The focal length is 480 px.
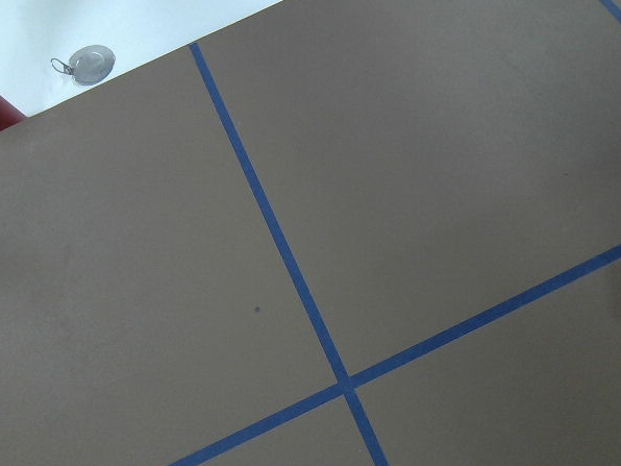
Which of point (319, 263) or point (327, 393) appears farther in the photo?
point (319, 263)

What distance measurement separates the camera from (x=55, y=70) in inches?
23.82

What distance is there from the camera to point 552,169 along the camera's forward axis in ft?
1.439

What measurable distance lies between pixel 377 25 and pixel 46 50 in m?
0.421

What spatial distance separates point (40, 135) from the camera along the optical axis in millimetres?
533

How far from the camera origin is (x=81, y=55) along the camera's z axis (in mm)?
606

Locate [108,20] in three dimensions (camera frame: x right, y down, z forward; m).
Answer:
(-0.258, -0.272, 0.619)

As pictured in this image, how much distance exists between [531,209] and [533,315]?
0.095m

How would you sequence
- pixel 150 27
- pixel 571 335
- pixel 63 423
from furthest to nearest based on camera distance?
pixel 150 27, pixel 63 423, pixel 571 335

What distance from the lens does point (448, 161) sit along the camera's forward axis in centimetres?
45.6

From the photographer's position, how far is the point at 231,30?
0.542m

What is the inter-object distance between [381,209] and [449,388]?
0.166 meters

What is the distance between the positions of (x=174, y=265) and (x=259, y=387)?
5.54 inches

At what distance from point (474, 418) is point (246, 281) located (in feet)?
0.735

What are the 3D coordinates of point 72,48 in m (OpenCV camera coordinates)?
(-0.301, -0.233, 0.612)

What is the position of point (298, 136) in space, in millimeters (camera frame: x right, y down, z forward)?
(-12, -98, 487)

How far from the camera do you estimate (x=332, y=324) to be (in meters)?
0.422

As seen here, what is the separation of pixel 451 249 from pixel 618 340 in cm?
14.8

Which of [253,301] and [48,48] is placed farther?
[48,48]

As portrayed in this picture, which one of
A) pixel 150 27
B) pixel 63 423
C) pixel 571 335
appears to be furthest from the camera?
pixel 150 27

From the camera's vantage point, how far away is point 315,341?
1.378 ft

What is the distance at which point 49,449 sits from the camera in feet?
1.386

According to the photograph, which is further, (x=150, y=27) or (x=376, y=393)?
(x=150, y=27)
